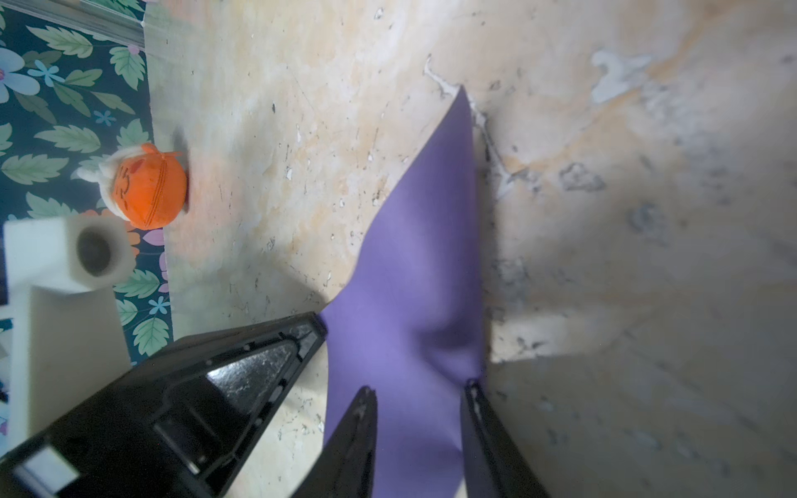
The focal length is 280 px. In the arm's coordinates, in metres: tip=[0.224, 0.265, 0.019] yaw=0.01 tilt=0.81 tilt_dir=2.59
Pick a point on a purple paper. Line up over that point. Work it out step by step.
Purple paper: pixel (405, 339)
Where the gripper would land: (436, 384)
Error right in the picture ~ -0.015 m
Error up in the picture ~ 0.012 m
Picture right, in the arm's axes = (cos(yaw), sin(yaw)) = (cos(0.01), sin(0.01)) = (1.000, 0.010)
Picture up, in the arm's axes = (-sin(yaw), cos(yaw)) = (-0.010, 1.000)
Move = error right * picture right + error up * picture up = -0.015 * (1.000, 0.010) + 0.012 * (-0.010, 1.000) = (-0.015, 0.012) m
Target = tip + move = (0.224, 0.265) + (-0.015, 0.012) = (0.209, 0.277) m
Distance to move = sqrt((-0.015)**2 + 0.012**2) = 0.019 m
Lined up already (within 0.02 m)? 0.019 < 0.02, so yes
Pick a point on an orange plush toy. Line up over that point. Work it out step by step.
Orange plush toy: pixel (142, 180)
Where the gripper would land: (436, 384)
Error right in the picture ~ -0.372 m
Error up in the picture ~ 0.097 m
Picture right, in the arm's axes = (cos(yaw), sin(yaw)) = (cos(0.01), sin(0.01)) = (1.000, 0.010)
Picture up, in the arm's axes = (-sin(yaw), cos(yaw)) = (-0.010, 1.000)
Move = error right * picture right + error up * picture up = -0.372 * (1.000, 0.010) + 0.097 * (-0.010, 1.000) = (-0.373, 0.093) m
Target = tip + move = (0.224, 0.265) + (-0.373, 0.093) = (-0.149, 0.358) m
Distance to move = sqrt((-0.373)**2 + 0.093**2) = 0.384 m
Lined up already (within 0.02 m)? 0.384 >= 0.02, so no
